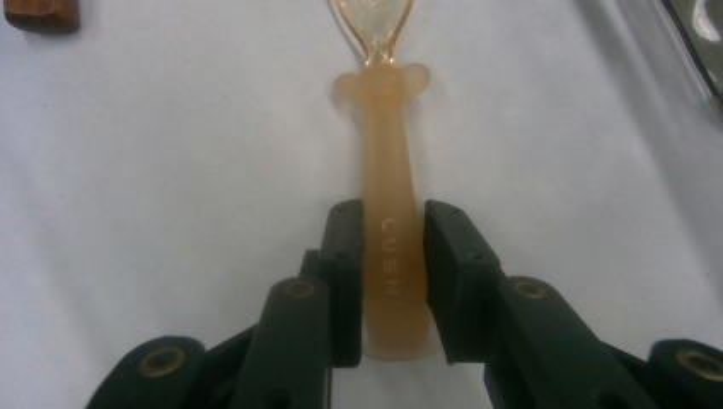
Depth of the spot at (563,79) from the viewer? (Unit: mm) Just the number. 113
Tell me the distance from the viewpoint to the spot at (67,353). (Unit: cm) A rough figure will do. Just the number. 11
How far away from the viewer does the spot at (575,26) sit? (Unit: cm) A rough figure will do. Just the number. 11
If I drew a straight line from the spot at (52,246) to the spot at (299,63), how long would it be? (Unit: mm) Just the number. 92
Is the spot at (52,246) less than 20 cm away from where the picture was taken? Yep.
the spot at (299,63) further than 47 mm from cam Yep.
